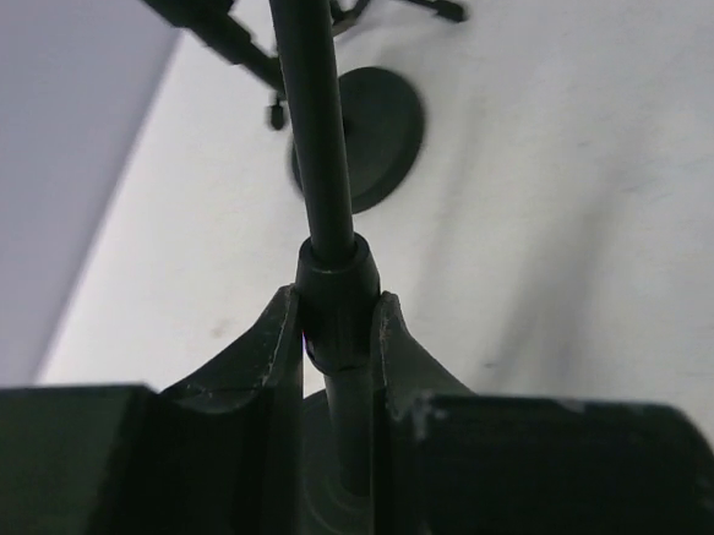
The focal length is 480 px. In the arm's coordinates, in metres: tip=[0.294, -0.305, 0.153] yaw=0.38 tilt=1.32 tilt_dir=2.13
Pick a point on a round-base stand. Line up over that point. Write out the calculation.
Round-base stand: pixel (383, 119)
Spot straight below the gripper: (342, 301)
Offset right in the image ≈ -0.060 m, ignoring height (the point only appears right of the landing spot because of the viewpoint)
Offset up in the image ≈ 0.166 m
Image right, in the arm's axes = (cos(yaw), sin(yaw)) = (cos(0.38), sin(0.38)) = (0.929, 0.371)
Image up, in the arm's axes = (-sin(yaw), cos(yaw)) = (-0.371, 0.929)
Move = offset right × image right + offset up × image up = -0.060 × (0.929, 0.371) + 0.166 × (-0.371, 0.929) = (-0.117, 0.132) m
Target = tip + move = (0.294, -0.305) + (-0.117, 0.132) = (0.177, -0.173) m
Length of the move = √((-0.117)² + 0.132²) = 0.176 m
Lined up before moving (within 0.02 m)? 0.176 ≥ 0.02, so no
